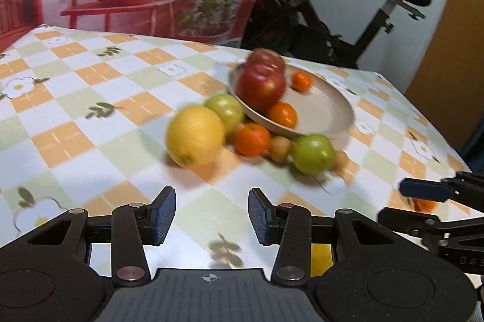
Question: Please report the distance between the lens and the beige plate at (324, 111).
Answer: 15.4 inches

Question: Depth estimate for the big yellow lemon at (194, 135), please.
Answer: 9.1 inches

Question: What's the camera's distance to the green fruit at (311, 152)?
Answer: 10.3 inches

